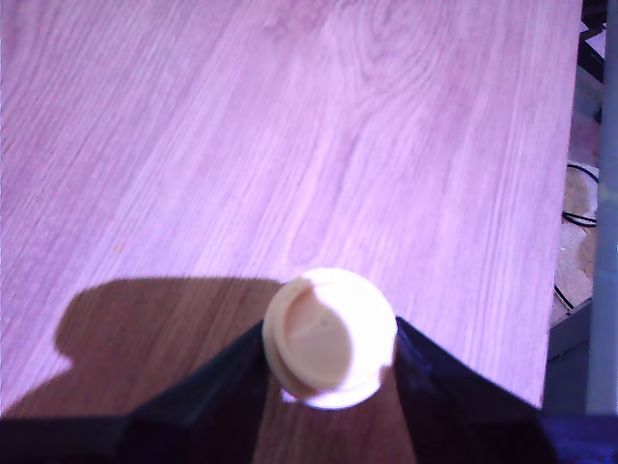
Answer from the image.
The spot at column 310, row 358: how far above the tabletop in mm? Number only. 43
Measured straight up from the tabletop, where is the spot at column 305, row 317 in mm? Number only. 43
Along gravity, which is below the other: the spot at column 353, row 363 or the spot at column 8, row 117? spot at column 8, row 117
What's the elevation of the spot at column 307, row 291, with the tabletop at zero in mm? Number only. 43
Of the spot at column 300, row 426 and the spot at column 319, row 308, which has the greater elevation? spot at column 319, row 308
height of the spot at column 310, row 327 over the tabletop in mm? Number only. 43
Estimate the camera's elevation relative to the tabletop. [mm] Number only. 162
